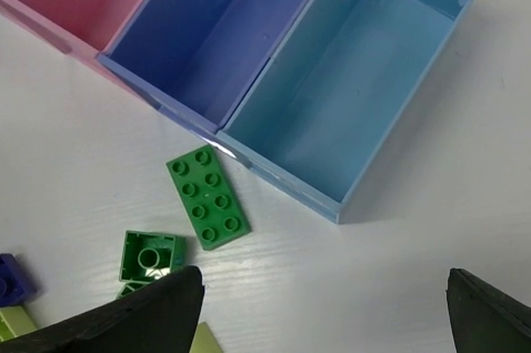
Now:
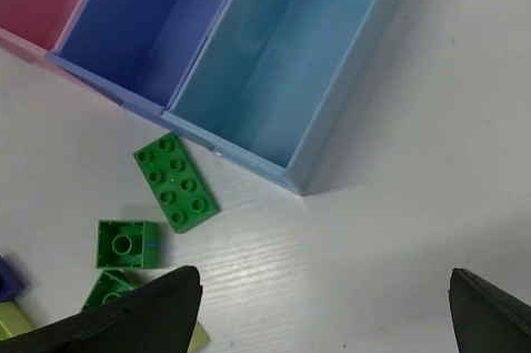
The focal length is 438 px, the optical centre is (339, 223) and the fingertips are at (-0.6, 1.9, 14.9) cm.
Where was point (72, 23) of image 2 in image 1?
[128, 25]
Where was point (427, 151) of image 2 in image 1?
[468, 190]
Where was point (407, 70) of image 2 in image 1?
[455, 107]
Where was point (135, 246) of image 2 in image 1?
[162, 262]
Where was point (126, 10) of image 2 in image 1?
[178, 15]
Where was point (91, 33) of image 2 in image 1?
[143, 37]
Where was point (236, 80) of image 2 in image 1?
[283, 100]
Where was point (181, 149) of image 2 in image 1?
[217, 163]
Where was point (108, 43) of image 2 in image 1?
[156, 48]
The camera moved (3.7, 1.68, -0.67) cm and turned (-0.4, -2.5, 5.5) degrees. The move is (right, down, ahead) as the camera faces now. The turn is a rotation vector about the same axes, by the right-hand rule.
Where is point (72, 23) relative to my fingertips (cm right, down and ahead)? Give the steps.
Same point in image 1: (128, 25)
Lens distortion: small
With the camera's turn undone = (128, 25) rotated by (0.4, 2.5, -5.5) degrees = (133, 45)
Disparity in x = 133 - 72 = 61 px
Pixels from centre = 133 - 339 = -206 px
Depth = (focal length · move right - pixels from centre · move ahead) / disparity = (438 · 3.7 - (-206) · (-0.67)) / 61 = (1620.6 - 138.02) / 61 = 1482.58 / 61 = 24.3 cm
Right of the camera ≈ -15.1 cm
Down from the camera ≈ -11.3 cm
Offset = (right, down, depth) - fingertips = (-15.1, -11.3, 24.3) - (-0.6, 1.9, 14.9) = (-14.5, -13.2, 9.4) cm
Between the fingers? no
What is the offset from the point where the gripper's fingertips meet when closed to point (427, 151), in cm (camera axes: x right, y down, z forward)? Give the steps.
Same point in image 1: (468, 190)
Lens distortion: small
With the camera's turn undone = (468, 190) rotated by (0.4, 2.5, -5.5) degrees = (485, 173)
Disparity in x = 485 - 427 = 58 px
Pixels from centre = 485 - 339 = 146 px
Depth = (focal length · move right - pixels from centre · move ahead) / disparity = (438 · 3.7 - 146 · (-0.67)) / 58 = (1620.6 - (-97.82)) / 58 = 1718.42 / 58 = 29.6 cm
Right of the camera = (x - centre x) · depth / focal length = (427 - 339) · 29.6 / 438 = 5.9 cm
Down from the camera = (y - centre y) · depth / focal length = (151 - 223) · 29.6 / 438 = -4.9 cm
Offset = (right, down, depth) - fingertips = (5.9, -4.9, 29.6) - (-0.6, 1.9, 14.9) = (6.5, -6.8, 14.7) cm
Between the fingers? no
